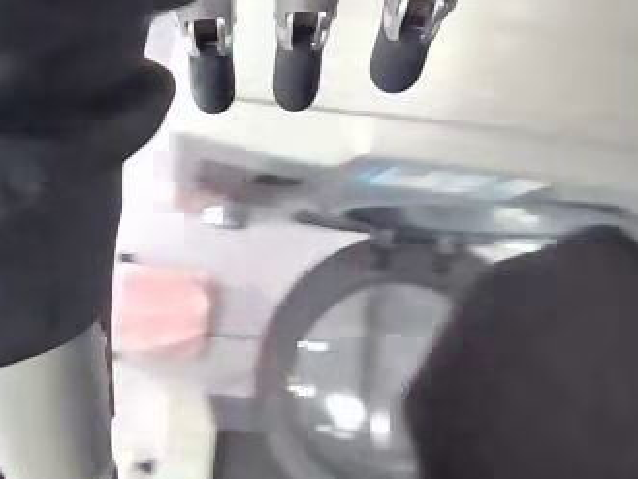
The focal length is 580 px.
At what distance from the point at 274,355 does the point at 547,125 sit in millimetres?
397

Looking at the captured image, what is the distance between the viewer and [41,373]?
0.219 ft

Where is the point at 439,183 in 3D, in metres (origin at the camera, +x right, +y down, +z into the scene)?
(0.081, -0.039, 0.421)

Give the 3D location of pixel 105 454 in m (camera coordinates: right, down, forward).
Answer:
(-0.030, 0.031, 0.080)

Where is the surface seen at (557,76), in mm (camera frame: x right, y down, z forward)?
(156, -108, 416)

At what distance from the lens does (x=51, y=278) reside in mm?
64

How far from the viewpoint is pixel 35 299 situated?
0.063 m

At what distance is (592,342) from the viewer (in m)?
0.164

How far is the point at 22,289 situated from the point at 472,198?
452 mm

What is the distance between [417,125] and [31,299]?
36.4cm

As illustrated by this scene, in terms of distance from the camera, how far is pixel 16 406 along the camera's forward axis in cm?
6.7

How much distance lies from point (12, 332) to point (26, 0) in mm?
37

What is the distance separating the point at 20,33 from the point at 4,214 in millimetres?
20

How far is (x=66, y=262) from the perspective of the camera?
0.213 feet

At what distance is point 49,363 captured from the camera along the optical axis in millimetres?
67

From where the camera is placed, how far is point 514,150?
411 mm

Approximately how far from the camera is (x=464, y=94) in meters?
0.408
